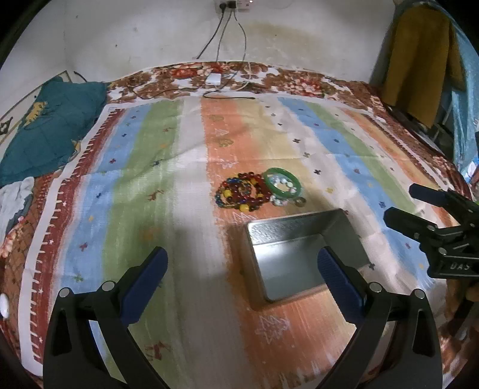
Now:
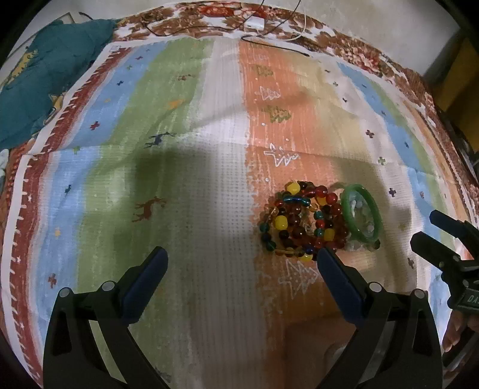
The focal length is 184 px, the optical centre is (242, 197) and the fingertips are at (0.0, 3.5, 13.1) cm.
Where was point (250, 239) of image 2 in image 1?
[210, 203]
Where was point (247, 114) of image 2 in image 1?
[206, 145]
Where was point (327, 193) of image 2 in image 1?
[254, 175]
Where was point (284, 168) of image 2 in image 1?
[228, 168]
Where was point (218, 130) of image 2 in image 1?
[189, 155]
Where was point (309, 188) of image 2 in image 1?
[243, 175]
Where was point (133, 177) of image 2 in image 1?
[144, 182]
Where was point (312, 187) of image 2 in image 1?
[245, 174]
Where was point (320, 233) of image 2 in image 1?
[252, 195]
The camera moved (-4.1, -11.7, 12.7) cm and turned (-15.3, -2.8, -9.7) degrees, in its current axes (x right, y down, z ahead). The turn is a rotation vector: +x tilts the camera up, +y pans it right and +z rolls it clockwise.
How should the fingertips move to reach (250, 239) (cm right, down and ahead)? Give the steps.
In image 1: (210, 203)
Lens distortion: small
Corrected for the turn = (210, 203) rotated by (15.3, 2.8, 9.7) degrees = (222, 148)
Shift in y = 148 − 239 = -91 px
Pixels from centre = 148 − 197 = -49 px
Depth = (focal length × move down − pixels from centre × move ahead) / shift = (184 × (-11.7) − (-49) × 12.7) / (-91) = (-2152.8 − (-622.3)) / (-91) = -1530.5 / (-91) = 16.8 cm
Right of the camera = (x − centre x) × depth / focal length = (250 − 242) × 16.8 / 184 = 0.7 cm
Down from the camera = (y − centre y) × depth / focal length = (239 − 197) × 16.8 / 184 = 3.8 cm
Offset = (right, down, depth) − fingertips = (0.7, 3.8, 16.8) − (0.0, 3.5, 13.1) = (0.7, 0.3, 3.7) cm
Between the fingers? no
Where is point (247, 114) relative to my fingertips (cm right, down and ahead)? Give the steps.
In image 1: (206, 145)
Lens distortion: small
Corrected for the turn = (206, 145) rotated by (15.3, 2.8, 9.7) degrees = (226, 81)
Shift in y = 81 − 114 = -33 px
Pixels from centre = 81 − 197 = -116 px
Depth = (focal length × move down − pixels from centre × move ahead) / shift = (184 × (-11.7) − (-116) × 12.7) / (-33) = (-2152.8 − (-1473.2)) / (-33) = -679.6 / (-33) = 20.6 cm
Right of the camera ≈ 0.6 cm
Down from the camera ≈ -10.0 cm
Offset = (right, down, depth) − fingertips = (0.6, -10.0, 20.6) − (0.0, 3.5, 13.1) = (0.6, -13.5, 7.5) cm
Between the fingers? no
